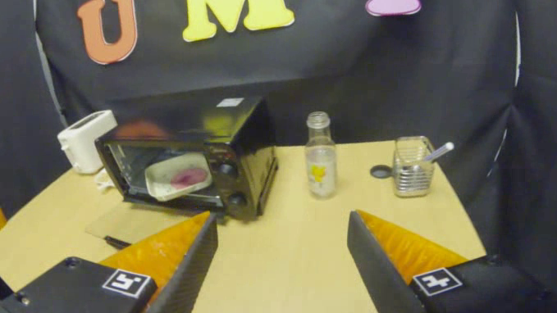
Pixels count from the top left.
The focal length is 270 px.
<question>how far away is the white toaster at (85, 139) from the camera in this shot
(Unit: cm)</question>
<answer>about 65.9 centimeters</answer>
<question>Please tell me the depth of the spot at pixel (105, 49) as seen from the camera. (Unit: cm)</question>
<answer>about 71.2 centimeters</answer>
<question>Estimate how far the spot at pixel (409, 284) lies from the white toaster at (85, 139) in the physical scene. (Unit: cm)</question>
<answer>about 87.8 centimeters</answer>
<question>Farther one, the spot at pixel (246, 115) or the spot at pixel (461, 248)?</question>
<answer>the spot at pixel (246, 115)</answer>
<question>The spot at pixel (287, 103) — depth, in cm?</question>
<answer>about 77.1 centimeters</answer>
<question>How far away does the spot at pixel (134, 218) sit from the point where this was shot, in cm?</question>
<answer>about 50.8 centimeters</answer>
